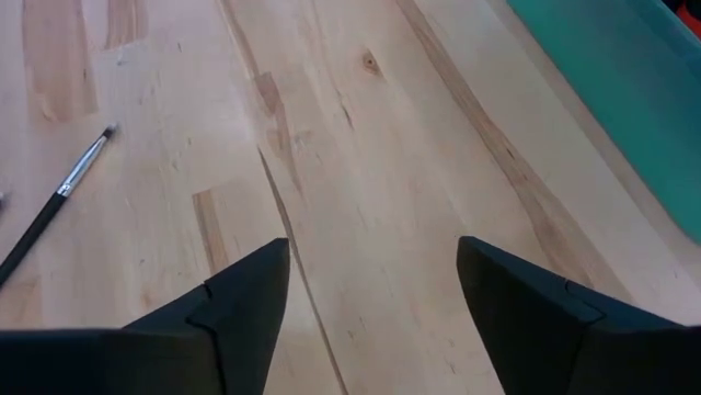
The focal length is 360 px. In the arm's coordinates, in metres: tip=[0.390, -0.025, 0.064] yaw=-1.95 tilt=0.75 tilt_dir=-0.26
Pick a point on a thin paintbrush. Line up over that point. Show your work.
Thin paintbrush: at (42, 219)
Spot straight below the gripper: (384, 287)
Error right in the picture: about -0.189 m
Error up in the picture: about 0.036 m
Picture right, in the arm's axes = (cos(yaw), sin(yaw)) = (cos(-1.95), sin(-1.95)) = (-0.370, -0.929)
Picture up, in the arm's axes = (-sin(yaw), cos(yaw)) = (0.929, -0.370)
Move = error right * picture right + error up * picture up = -0.189 * (-0.370, -0.929) + 0.036 * (0.929, -0.370) = (0.103, 0.162) m
Target = tip + move = (0.390, -0.025) + (0.103, 0.162) = (0.493, 0.137) m
Length of the move = sqrt(0.103^2 + 0.162^2) = 0.192 m
Lined up before the move (within 0.02 m)? 0.192 >= 0.02, so no
